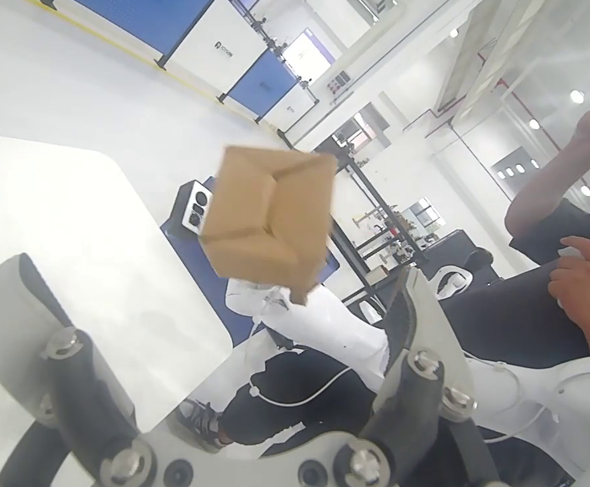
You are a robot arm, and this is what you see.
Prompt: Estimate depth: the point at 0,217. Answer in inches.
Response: Depth: 17 inches.

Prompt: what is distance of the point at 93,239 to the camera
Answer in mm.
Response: 567 millimeters from the camera.

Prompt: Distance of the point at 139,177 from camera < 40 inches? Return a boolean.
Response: false

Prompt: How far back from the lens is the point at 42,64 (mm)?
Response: Depth: 1877 millimeters.

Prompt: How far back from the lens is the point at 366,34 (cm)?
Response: The camera is 571 centimeters from the point at 366,34.

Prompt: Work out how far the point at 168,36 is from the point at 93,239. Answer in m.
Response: Straight line: 3.75 meters.

